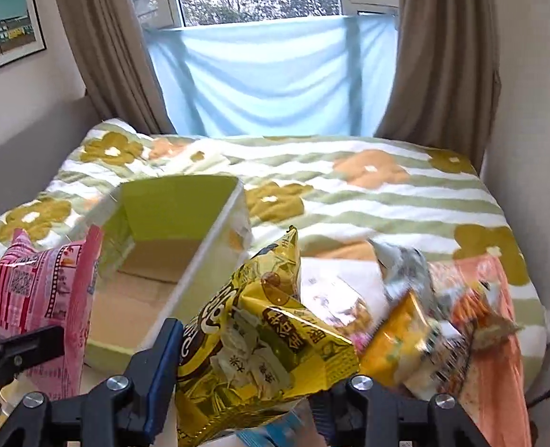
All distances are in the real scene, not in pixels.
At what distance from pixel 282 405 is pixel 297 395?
1.2 centimetres

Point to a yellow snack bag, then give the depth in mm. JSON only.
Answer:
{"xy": [260, 347], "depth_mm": 85}

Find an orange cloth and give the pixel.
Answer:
(498,381)

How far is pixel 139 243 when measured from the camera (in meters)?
0.518

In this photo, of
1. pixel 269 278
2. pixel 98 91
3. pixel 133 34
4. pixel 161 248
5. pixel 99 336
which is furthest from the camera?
pixel 98 91

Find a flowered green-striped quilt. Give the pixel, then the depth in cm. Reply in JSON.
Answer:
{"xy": [355, 195], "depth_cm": 92.5}

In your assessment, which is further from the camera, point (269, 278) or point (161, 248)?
point (161, 248)

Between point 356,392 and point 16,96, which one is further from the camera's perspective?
point 16,96

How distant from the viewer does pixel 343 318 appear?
345 millimetres

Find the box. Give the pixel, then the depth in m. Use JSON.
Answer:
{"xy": [170, 214], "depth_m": 0.501}

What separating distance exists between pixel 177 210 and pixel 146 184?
0.242 feet

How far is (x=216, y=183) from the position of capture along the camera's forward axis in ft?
1.490

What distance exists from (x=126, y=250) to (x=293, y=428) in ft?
1.419

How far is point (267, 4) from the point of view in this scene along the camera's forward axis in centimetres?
119.0

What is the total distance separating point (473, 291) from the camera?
0.295 m

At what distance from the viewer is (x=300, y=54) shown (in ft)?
4.334

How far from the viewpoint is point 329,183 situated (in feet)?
3.269

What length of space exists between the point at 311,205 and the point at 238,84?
37.65 inches

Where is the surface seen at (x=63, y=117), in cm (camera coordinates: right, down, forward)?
(-110.0, -60.9, 119.2)

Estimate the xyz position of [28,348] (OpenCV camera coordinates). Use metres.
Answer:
(-0.120, 0.059, 0.095)

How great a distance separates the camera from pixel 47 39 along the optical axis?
0.999 metres
